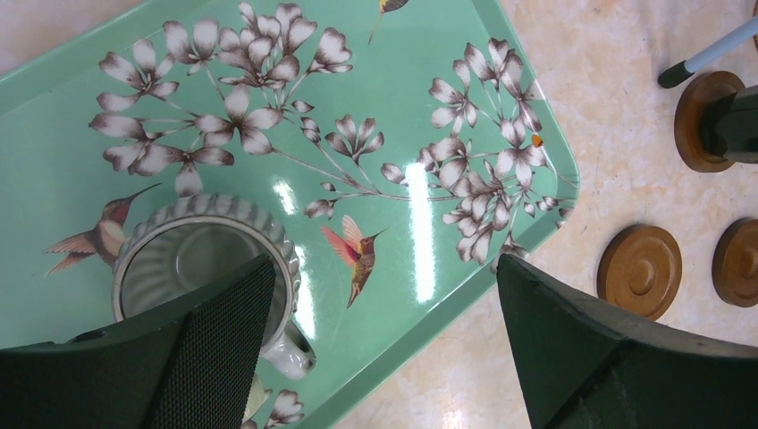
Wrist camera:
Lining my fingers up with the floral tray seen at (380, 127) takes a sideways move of 4mm to the left.
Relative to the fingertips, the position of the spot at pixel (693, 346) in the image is lower.
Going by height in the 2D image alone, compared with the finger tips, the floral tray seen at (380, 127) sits higher.
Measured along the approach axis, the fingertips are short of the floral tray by 163mm.
